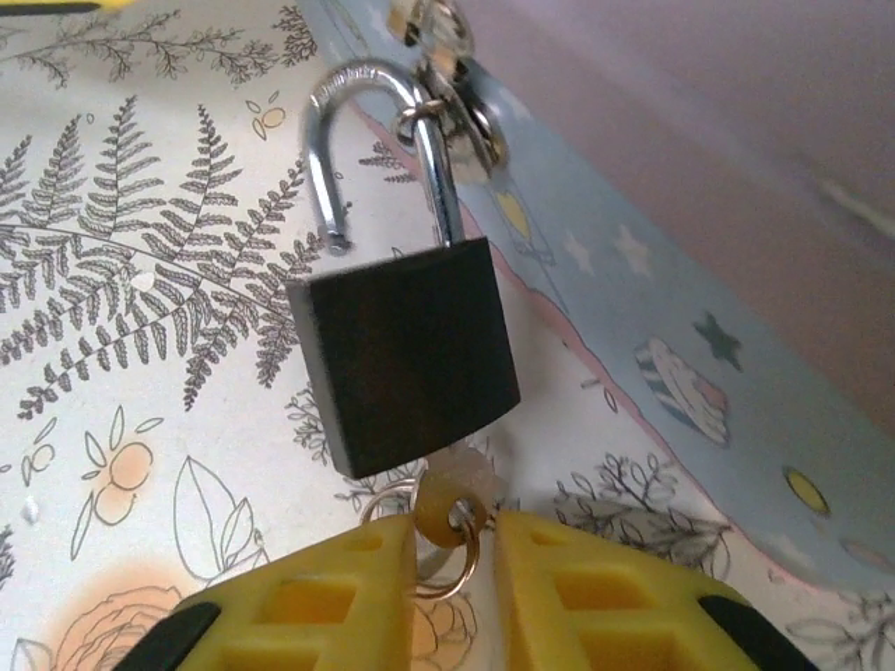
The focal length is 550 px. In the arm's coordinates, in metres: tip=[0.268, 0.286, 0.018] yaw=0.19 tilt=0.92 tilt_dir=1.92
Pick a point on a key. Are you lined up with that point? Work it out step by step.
Key: at (450, 501)
Going straight down, the gripper lands at: (459, 543)
Offset right in the image ≈ 0.000 m
Offset up in the image ≈ 0.006 m
Image right, in the arm's axes = (cos(yaw), sin(yaw)) = (cos(0.19), sin(0.19)) = (0.982, 0.189)
Image up, in the arm's axes = (-sin(yaw), cos(yaw)) = (-0.189, 0.982)
Move = offset right × image right + offset up × image up = 0.000 × (0.982, 0.189) + 0.006 × (-0.189, 0.982) = (-0.001, 0.006) m
New position = tip + move = (0.268, 0.286) + (-0.001, 0.006) = (0.267, 0.292) m
Distance to move = √((-0.001)² + 0.006²) = 0.006 m
Lined up (within 0.02 m)? 0.006 < 0.02, so yes
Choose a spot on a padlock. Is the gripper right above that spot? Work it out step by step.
Padlock: at (406, 357)
Going straight down, the gripper lands at: (459, 543)
Offset right in the image ≈ 0.001 m
Offset up in the image ≈ 0.020 m
Image right, in the arm's axes = (cos(yaw), sin(yaw)) = (cos(0.19), sin(0.19)) = (0.982, 0.189)
Image up, in the arm's axes = (-sin(yaw), cos(yaw)) = (-0.189, 0.982)
Move = offset right × image right + offset up × image up = 0.001 × (0.982, 0.189) + 0.020 × (-0.189, 0.982) = (-0.003, 0.020) m
New position = tip + move = (0.268, 0.286) + (-0.003, 0.020) = (0.265, 0.306) m
Distance to move = √((-0.003)² + 0.020²) = 0.02022 m
Lined up (within 0.02 m)? 0.02022 ≥ 0.02, so no
